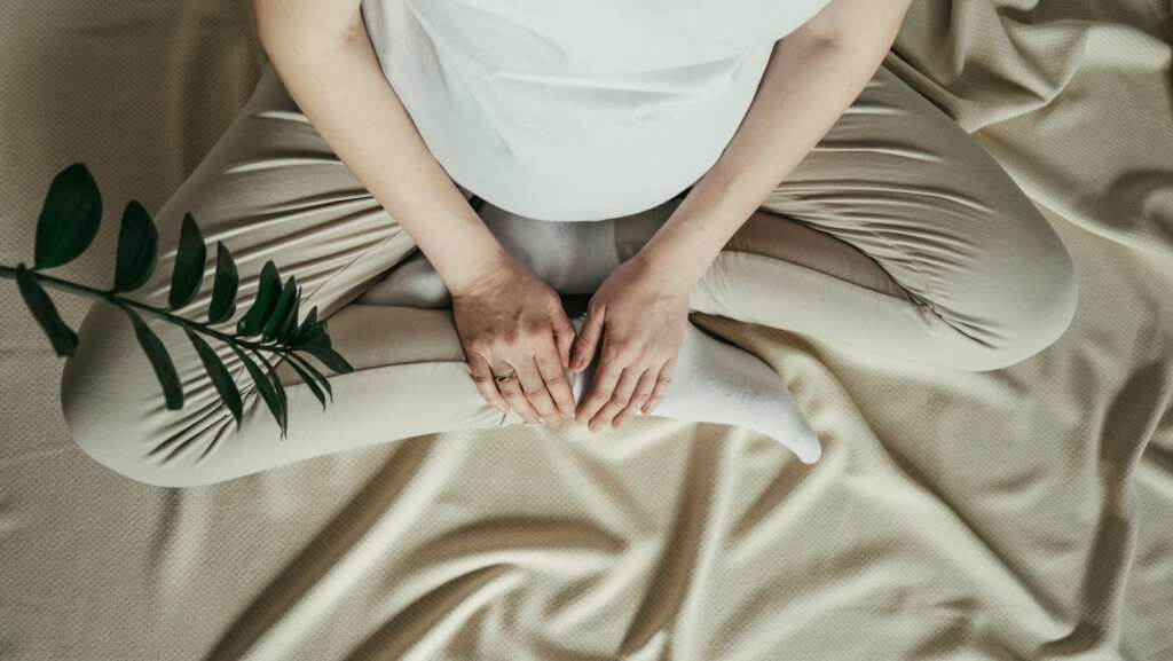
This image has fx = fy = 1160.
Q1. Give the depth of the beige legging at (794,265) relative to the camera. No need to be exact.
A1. 102 centimeters

